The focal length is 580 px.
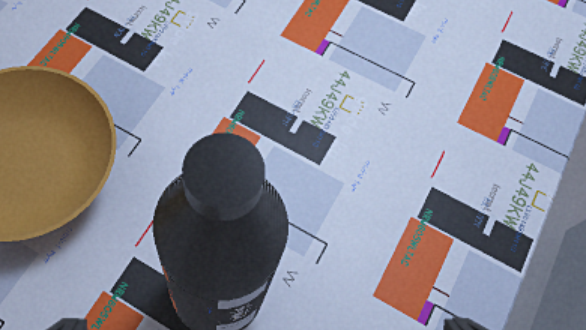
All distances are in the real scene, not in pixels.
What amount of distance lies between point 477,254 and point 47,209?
0.989ft

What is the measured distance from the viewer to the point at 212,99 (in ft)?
1.46

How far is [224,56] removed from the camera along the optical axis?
46.3 centimetres

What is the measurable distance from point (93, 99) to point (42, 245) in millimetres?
108

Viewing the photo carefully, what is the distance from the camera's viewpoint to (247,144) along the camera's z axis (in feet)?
0.69

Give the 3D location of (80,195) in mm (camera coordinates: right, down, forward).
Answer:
(-147, 21, 384)

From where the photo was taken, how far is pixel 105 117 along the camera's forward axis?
0.39 m

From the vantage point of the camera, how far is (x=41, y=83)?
1.329 ft

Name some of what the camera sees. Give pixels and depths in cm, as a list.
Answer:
- bowl (15, 153): 40.0 cm
- bottle (220, 242): 22.6 cm

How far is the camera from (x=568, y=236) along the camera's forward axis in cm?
132.2

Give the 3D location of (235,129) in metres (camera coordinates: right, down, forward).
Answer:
(-0.045, -0.027, 0.436)

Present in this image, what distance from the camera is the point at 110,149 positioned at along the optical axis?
0.38 metres

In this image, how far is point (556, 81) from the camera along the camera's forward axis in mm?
492

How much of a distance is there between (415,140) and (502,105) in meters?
0.08
